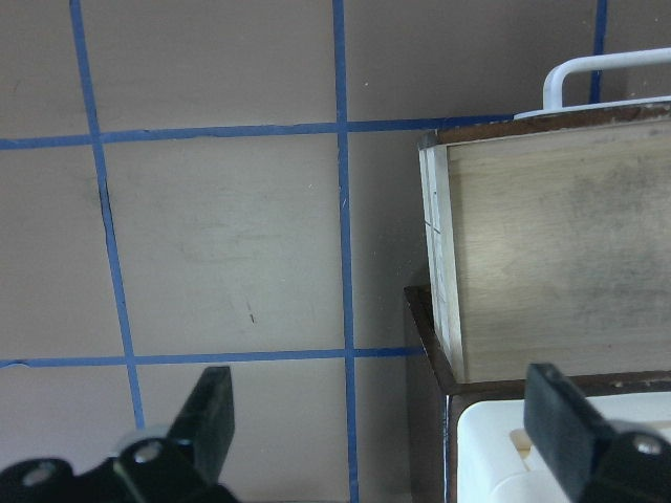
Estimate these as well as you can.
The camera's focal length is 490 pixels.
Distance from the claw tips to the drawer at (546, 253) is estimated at 25.8 cm.
